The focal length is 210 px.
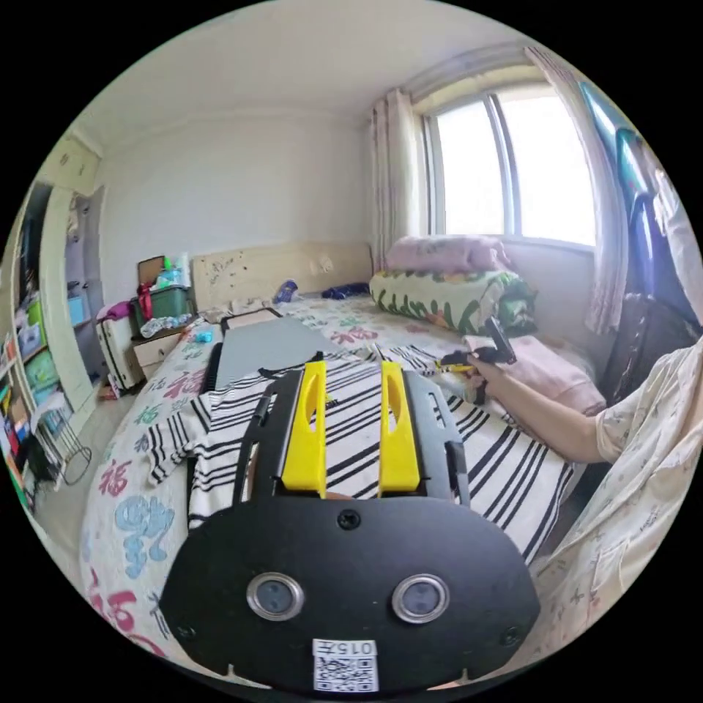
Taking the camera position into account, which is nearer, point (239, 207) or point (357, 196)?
point (239, 207)

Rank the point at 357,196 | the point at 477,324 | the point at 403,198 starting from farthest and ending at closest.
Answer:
1. the point at 357,196
2. the point at 403,198
3. the point at 477,324

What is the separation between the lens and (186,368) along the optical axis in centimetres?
94.3

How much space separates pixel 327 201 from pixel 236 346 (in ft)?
8.668

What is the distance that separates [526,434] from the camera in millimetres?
421

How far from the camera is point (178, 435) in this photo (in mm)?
476

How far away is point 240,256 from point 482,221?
2973mm

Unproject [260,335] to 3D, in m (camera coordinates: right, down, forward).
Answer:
(-0.643, -0.160, 1.323)

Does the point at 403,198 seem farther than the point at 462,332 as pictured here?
Yes

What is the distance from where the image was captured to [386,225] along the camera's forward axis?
2377 mm

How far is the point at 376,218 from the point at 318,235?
0.876 metres

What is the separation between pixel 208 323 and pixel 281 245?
1435 mm

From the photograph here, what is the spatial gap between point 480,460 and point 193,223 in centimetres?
342.0

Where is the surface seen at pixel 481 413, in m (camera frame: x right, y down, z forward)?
(0.371, 0.158, 0.518)

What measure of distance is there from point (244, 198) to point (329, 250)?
1444 millimetres

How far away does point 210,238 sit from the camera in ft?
6.614

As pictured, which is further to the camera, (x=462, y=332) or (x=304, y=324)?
(x=304, y=324)

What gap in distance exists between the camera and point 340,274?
2969 millimetres

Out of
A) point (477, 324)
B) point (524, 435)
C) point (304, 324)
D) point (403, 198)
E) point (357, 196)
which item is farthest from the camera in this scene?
point (357, 196)

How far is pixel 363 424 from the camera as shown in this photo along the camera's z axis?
20.54 inches

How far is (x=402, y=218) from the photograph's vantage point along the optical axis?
2.104 meters

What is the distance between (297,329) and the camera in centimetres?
141.0

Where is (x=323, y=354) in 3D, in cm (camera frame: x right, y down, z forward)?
(-13.7, -2.2, 91.1)
